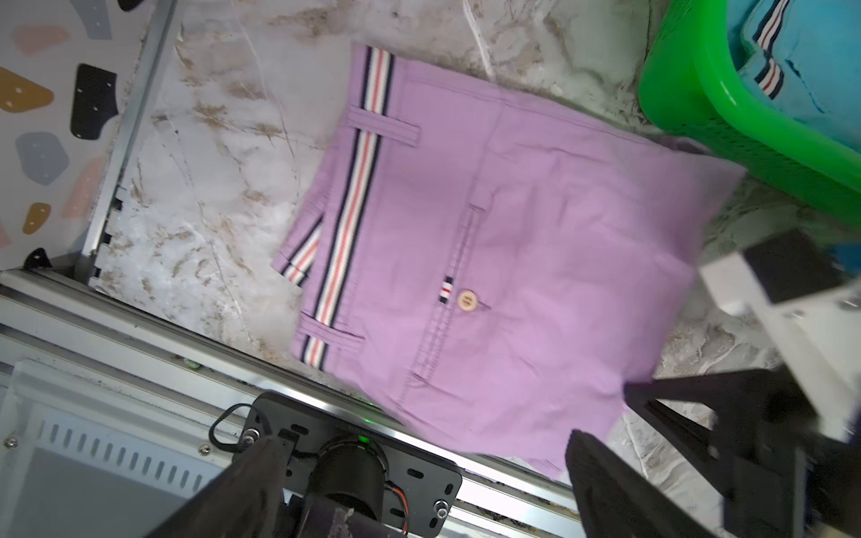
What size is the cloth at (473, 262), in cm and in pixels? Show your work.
True span ≈ 29.9 cm
Opposite edges: (304, 199), (666, 334)
Span in the image = √((666 - 304)² + (334 - 199)²) = 386 px
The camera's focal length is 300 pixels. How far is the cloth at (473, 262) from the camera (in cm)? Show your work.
Depth = focal length · true span / span in the image = 300 · 29.9 / 386 = 23.2 cm
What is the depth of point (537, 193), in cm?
23.0
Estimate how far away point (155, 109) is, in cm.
23.3
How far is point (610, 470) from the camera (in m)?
0.073
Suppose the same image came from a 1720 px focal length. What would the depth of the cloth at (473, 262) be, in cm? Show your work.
Depth = focal length · true span / span in the image = 1720 · 29.9 / 386 = 133.2 cm
